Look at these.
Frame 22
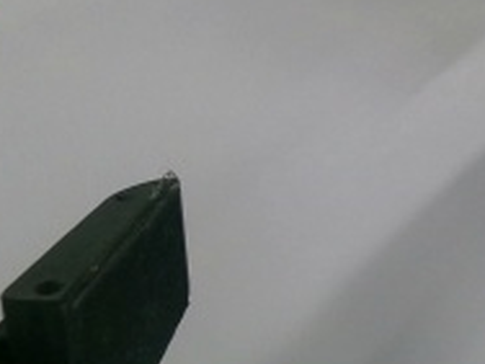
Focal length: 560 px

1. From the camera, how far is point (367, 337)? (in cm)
18 centimetres
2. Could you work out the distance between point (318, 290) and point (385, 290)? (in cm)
2 centimetres
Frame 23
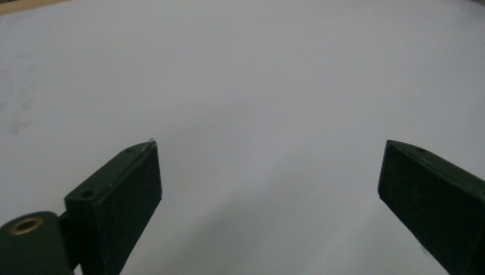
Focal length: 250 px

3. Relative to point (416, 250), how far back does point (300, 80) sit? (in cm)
8 centimetres
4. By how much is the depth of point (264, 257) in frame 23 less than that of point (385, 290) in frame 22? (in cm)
6 centimetres
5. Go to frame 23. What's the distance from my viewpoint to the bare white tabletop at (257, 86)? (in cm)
21 centimetres
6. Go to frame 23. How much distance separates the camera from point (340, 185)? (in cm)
15 centimetres
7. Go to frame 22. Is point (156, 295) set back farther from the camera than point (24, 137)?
Nope
